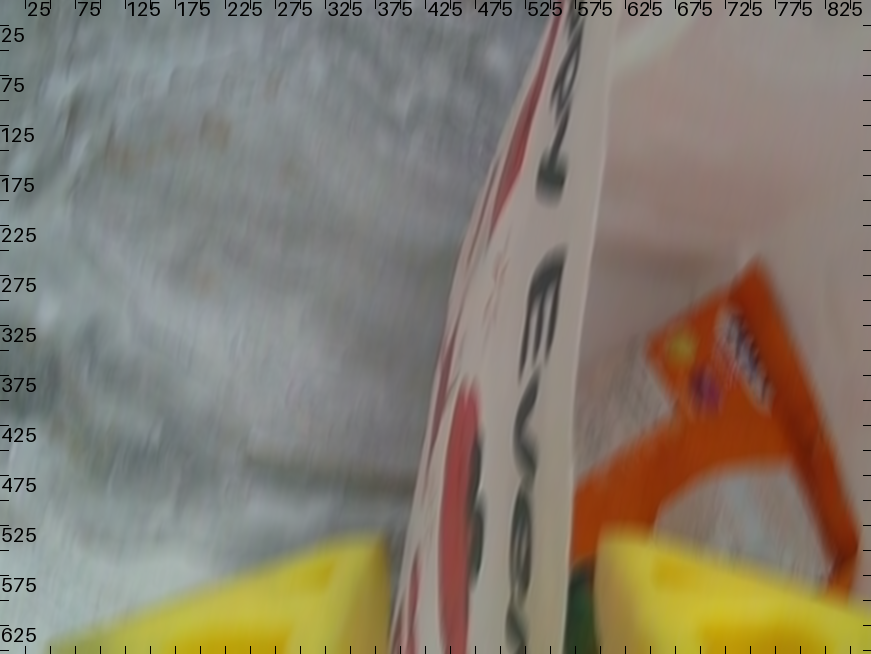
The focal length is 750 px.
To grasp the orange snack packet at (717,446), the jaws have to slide right.
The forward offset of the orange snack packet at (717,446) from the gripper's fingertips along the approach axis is 143mm.
